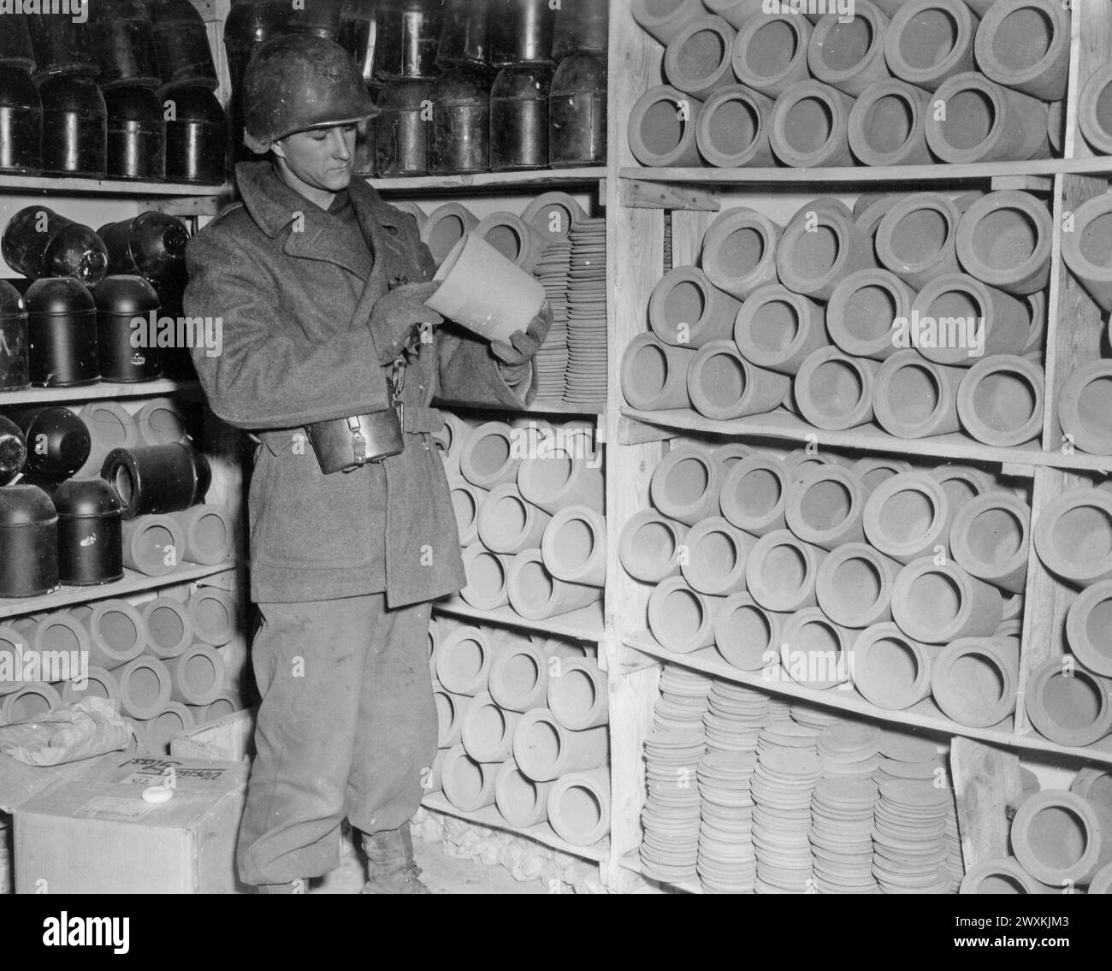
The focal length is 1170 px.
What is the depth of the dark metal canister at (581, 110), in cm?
348.0
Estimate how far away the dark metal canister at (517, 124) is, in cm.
360.4
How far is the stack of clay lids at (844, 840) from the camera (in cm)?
325.0
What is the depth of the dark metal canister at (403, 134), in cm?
378.3
